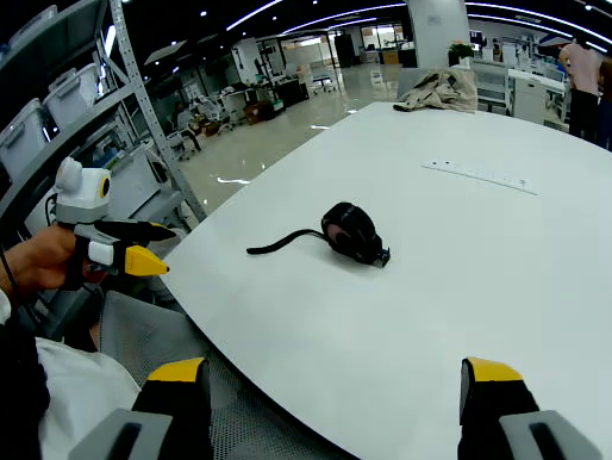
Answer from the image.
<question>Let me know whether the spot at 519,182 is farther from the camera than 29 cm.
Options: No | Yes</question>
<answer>Yes</answer>
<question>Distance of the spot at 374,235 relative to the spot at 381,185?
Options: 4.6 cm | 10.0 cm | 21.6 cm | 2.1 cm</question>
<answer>21.6 cm</answer>
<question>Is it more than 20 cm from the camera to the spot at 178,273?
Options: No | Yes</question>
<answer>Yes</answer>
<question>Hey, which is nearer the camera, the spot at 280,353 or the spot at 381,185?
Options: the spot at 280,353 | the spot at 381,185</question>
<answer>the spot at 280,353</answer>
